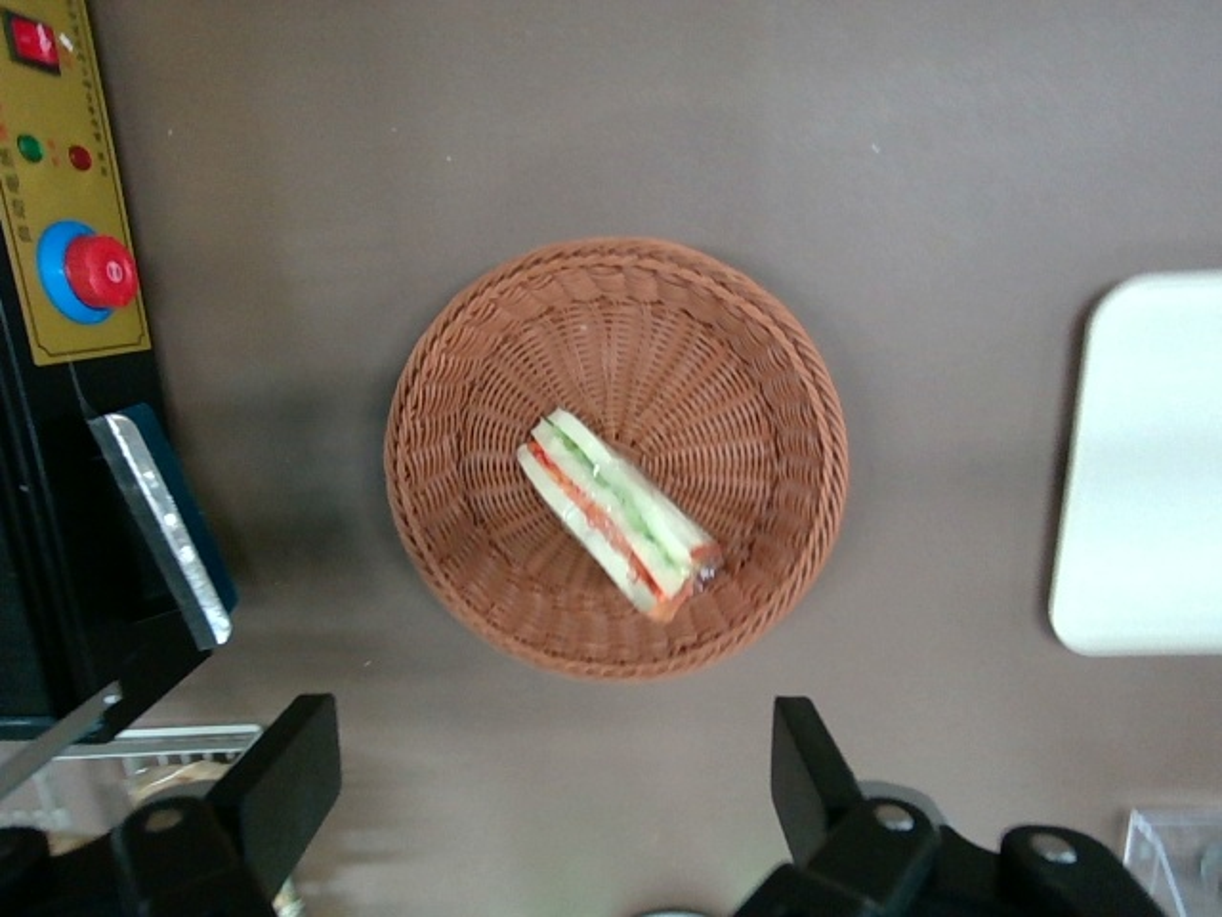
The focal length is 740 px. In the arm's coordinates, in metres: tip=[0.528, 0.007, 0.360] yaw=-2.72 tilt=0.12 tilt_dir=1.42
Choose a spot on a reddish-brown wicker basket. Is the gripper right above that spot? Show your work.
Reddish-brown wicker basket: pixel (642, 335)
Going straight down, the gripper lands at: (627, 413)
Error right in the picture ≈ 0.010 m
Error up in the picture ≈ 0.051 m
Picture right, in the arm's axes = (cos(yaw), sin(yaw)) = (cos(-2.72), sin(-2.72)) = (-0.912, -0.409)
Picture up, in the arm's axes = (-sin(yaw), cos(yaw)) = (0.409, -0.912)
Move = error right × picture right + error up × picture up = 0.010 × (-0.912, -0.409) + 0.051 × (0.409, -0.912) = (0.012, -0.051) m
New position = tip + move = (0.528, 0.007) + (0.012, -0.051) = (0.540, -0.044) m
Length of the move = √(0.012² + (-0.051)²) = 0.052 m
Lined up (within 0.02 m)? 0.052 ≥ 0.02, so no
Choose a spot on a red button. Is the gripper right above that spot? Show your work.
Red button: pixel (100, 268)
Going straight down, the gripper lands at: (627, 413)
Error right in the picture ≈ -0.298 m
Error up in the picture ≈ 0.096 m
Picture right, in the arm's axes = (cos(yaw), sin(yaw)) = (cos(-2.72), sin(-2.72)) = (-0.912, -0.409)
Picture up, in the arm's axes = (-sin(yaw), cos(yaw)) = (0.409, -0.912)
Move = error right × picture right + error up × picture up = -0.298 × (-0.912, -0.409) + 0.096 × (0.409, -0.912) = (0.311, 0.034) m
New position = tip + move = (0.528, 0.007) + (0.311, 0.034) = (0.839, 0.041) m
Length of the move = √(0.311² + 0.034²) = 0.313 m
Lined up (within 0.02 m)? 0.313 ≥ 0.02, so no
